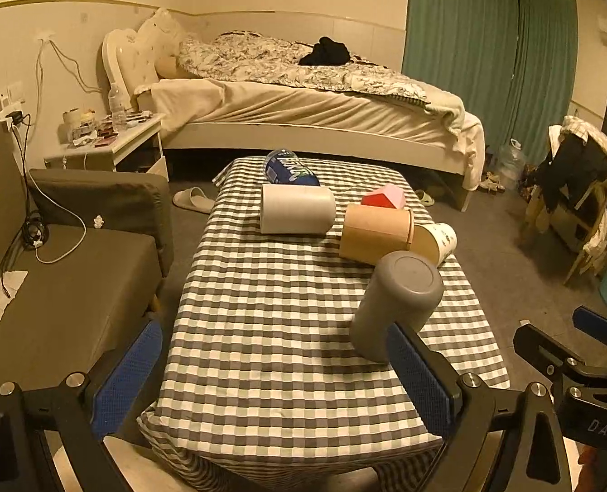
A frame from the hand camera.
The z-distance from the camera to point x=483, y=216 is 63.6 inches.
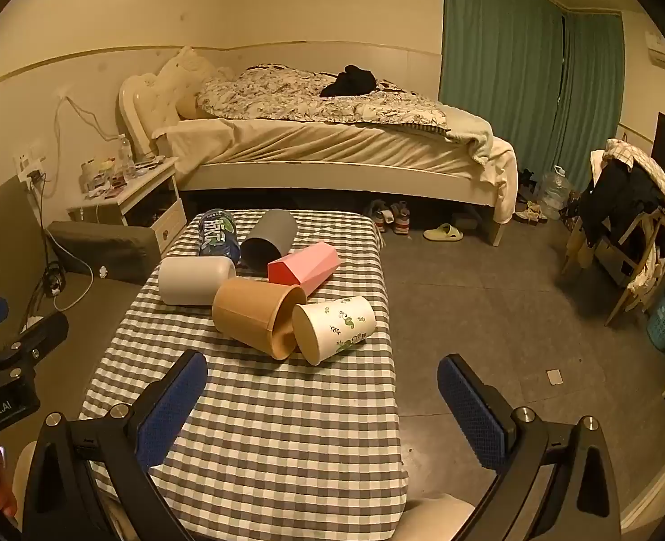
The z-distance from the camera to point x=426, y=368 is 33.9 inches.
